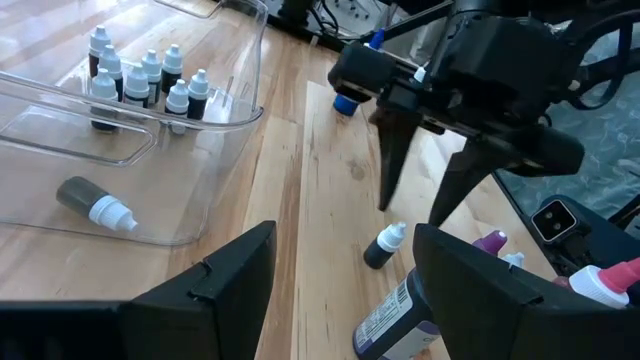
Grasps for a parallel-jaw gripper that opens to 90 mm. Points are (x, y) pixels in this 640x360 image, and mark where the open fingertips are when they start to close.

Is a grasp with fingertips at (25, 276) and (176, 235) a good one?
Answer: No

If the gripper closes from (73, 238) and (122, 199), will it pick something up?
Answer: Yes

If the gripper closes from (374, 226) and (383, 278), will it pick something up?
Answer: Yes

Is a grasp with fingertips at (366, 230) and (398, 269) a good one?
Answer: Yes

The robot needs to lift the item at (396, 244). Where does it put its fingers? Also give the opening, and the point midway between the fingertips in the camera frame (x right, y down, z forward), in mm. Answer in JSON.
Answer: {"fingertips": [[381, 227], [381, 279]], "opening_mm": 57, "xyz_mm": [48, 55, 263]}

